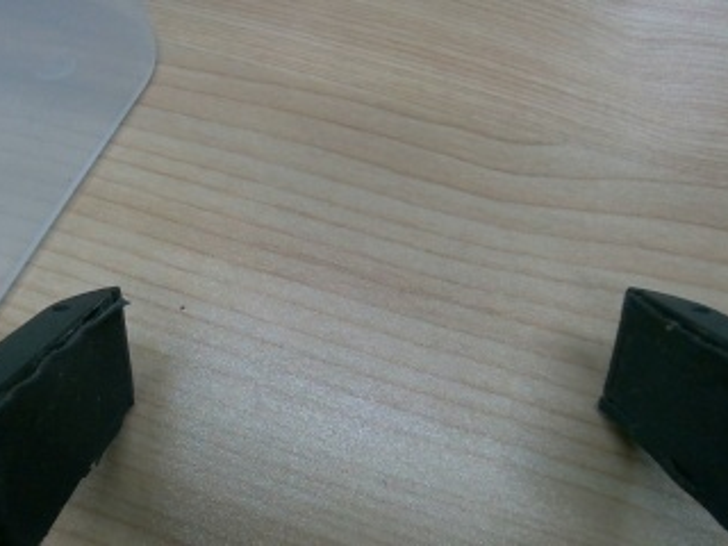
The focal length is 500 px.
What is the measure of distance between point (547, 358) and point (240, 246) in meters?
0.07

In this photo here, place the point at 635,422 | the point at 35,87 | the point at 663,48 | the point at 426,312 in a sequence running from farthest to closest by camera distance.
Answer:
the point at 663,48
the point at 35,87
the point at 426,312
the point at 635,422

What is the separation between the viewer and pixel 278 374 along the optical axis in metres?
0.10

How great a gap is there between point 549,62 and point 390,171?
2.39 inches

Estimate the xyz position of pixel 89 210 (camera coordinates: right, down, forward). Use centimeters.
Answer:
(-6.4, -1.5, 11.0)

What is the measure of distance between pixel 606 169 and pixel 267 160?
0.273 feet

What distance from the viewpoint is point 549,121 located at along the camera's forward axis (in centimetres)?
13.3

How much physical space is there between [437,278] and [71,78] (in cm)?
11.2

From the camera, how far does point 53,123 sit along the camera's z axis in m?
0.12

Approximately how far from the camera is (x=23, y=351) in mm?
60

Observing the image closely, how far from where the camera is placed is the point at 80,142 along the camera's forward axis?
118 millimetres

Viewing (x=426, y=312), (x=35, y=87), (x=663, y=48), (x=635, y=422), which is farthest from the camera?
(x=663, y=48)

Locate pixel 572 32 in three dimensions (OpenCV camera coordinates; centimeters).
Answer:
(6.1, -7.0, 15.0)

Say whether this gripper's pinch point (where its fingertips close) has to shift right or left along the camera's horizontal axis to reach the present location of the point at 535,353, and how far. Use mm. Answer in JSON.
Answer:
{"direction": "right", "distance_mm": 35}

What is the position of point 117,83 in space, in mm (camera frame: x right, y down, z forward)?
(-67, -52, 128)

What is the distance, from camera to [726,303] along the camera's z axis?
0.365 ft

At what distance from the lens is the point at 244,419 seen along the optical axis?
0.09m

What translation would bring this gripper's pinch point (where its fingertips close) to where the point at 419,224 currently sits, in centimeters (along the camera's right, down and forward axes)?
(1.3, -2.0, 0.3)

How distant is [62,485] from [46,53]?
0.404ft

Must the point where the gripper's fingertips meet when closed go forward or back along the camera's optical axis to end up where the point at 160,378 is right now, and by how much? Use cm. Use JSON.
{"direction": "back", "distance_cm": 1.8}

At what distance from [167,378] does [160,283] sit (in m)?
0.02

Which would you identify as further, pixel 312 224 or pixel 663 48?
pixel 663 48

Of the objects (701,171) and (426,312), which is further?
(701,171)

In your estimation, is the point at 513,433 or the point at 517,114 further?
the point at 517,114

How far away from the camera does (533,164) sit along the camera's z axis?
126 mm

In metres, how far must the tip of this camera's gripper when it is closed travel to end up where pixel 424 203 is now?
0.03

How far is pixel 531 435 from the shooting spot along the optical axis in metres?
0.10
